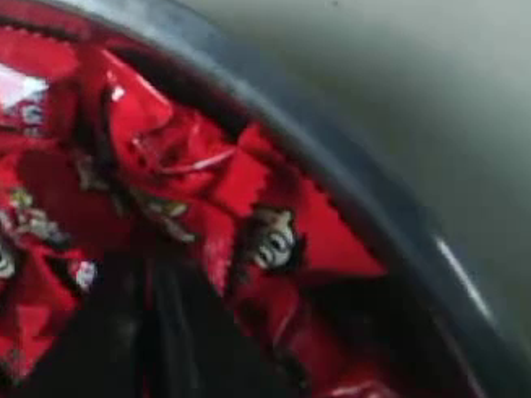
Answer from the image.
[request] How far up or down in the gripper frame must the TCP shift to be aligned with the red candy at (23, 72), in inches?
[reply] up by 0.9
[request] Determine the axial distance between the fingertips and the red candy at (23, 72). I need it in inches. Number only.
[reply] 1.5
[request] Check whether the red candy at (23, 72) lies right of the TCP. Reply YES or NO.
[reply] NO
